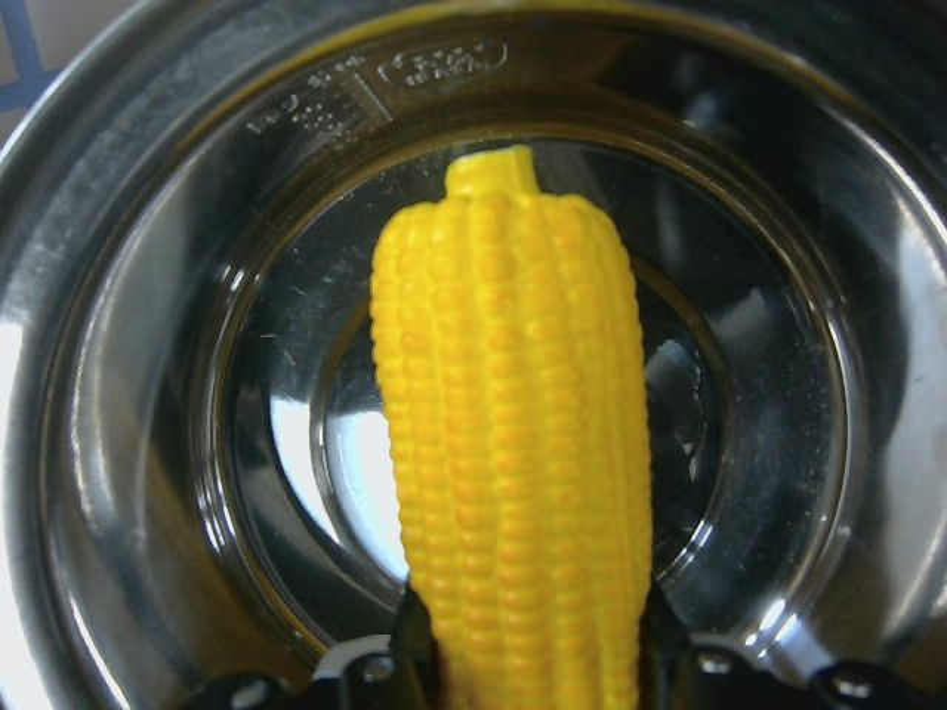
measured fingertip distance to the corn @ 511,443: 5.3 cm.
